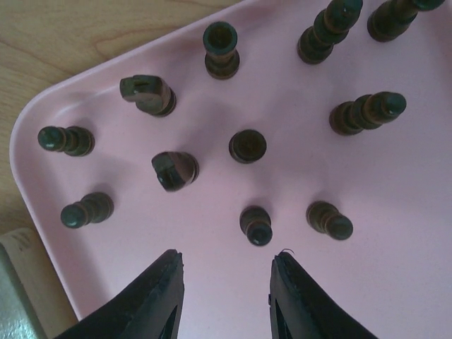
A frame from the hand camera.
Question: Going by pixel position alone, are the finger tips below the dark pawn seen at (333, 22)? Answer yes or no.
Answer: Yes.

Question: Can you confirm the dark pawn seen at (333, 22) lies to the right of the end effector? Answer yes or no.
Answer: Yes.

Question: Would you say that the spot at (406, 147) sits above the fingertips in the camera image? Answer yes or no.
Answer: Yes.

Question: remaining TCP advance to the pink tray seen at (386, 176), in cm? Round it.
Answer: 6 cm.

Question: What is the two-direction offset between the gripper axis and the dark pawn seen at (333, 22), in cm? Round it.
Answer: Right by 4 cm; up by 8 cm.

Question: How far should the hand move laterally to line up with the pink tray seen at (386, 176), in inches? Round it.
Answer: Right by 3 in.

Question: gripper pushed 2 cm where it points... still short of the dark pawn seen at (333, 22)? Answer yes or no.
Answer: Yes.

